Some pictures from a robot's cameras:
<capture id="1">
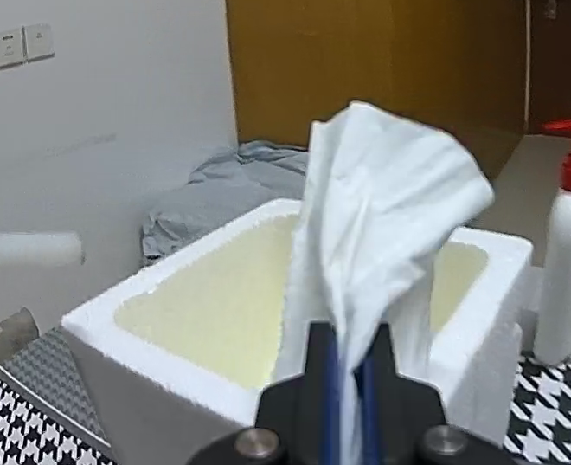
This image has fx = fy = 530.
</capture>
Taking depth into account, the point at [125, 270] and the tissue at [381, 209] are 5 ft apart.
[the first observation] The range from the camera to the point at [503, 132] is 9 ft.
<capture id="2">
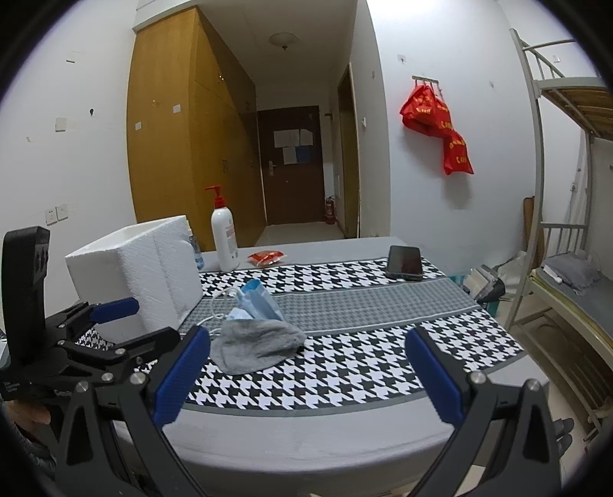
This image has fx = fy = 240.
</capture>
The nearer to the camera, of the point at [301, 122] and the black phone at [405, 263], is the black phone at [405, 263].
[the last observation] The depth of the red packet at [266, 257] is 2 ft.
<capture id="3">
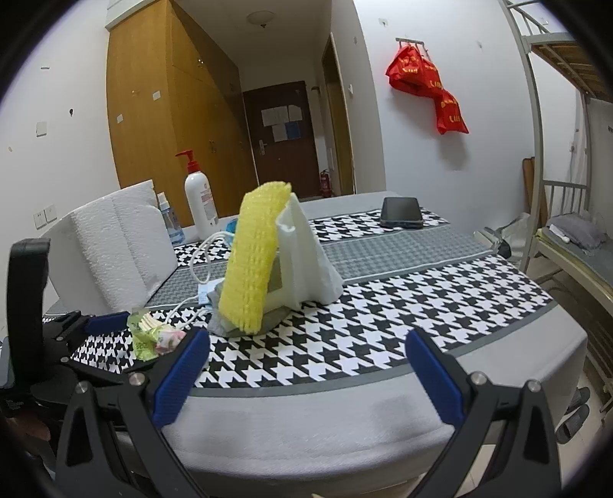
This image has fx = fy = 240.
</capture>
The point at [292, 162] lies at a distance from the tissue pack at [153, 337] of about 13 ft.
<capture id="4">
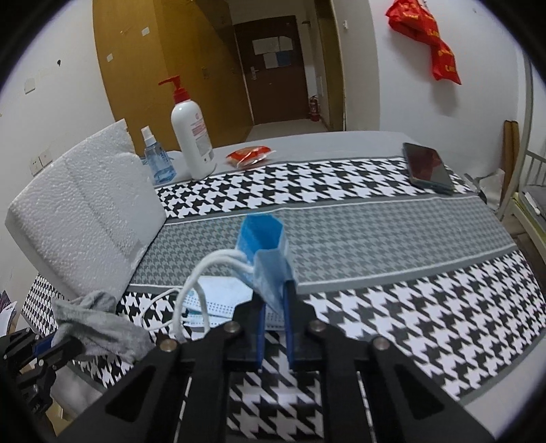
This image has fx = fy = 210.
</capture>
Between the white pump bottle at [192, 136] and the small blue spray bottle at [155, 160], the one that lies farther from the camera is the small blue spray bottle.
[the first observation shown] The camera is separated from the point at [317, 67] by 5 ft.
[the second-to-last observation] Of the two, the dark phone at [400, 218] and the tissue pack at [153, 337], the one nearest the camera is the tissue pack.
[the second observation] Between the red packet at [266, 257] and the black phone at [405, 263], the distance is 1 ft.
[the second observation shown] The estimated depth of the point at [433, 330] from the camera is 1 ft.
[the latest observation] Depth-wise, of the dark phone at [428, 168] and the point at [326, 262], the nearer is the point at [326, 262].
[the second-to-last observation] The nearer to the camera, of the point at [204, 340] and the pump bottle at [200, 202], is the point at [204, 340].
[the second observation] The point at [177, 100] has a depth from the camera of 4 ft.
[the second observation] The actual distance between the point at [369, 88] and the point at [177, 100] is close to 5 ft.
